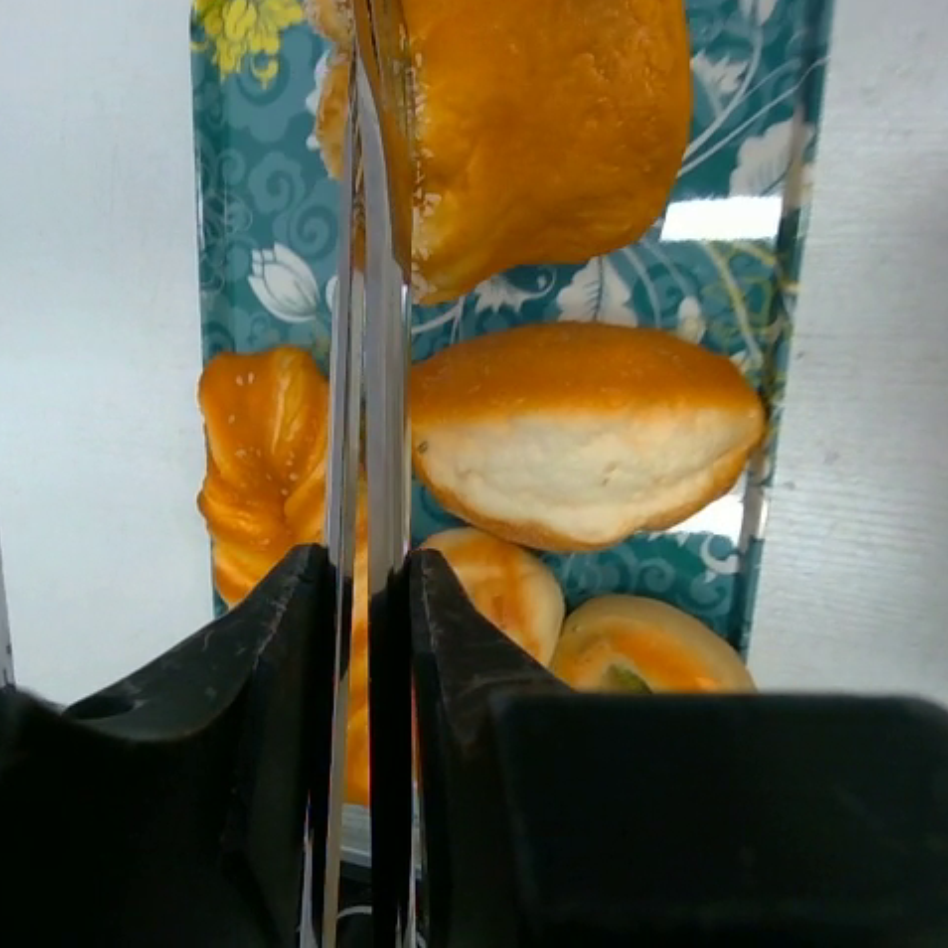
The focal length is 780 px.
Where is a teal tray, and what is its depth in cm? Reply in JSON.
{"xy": [714, 273], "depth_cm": 32.1}
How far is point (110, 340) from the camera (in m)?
0.427
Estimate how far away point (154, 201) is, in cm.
39.8
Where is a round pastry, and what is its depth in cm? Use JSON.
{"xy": [625, 644], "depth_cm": 32.8}
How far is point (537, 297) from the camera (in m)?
0.345
